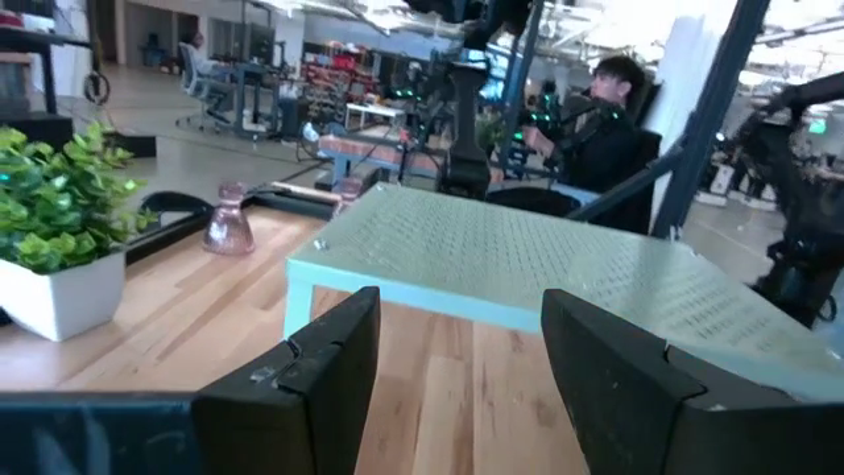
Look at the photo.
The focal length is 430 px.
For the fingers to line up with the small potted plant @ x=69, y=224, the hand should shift 29.1 cm to the left.
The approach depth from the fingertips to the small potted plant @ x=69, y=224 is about 21.9 cm.
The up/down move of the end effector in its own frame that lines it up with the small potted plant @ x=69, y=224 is 4.6 cm down.
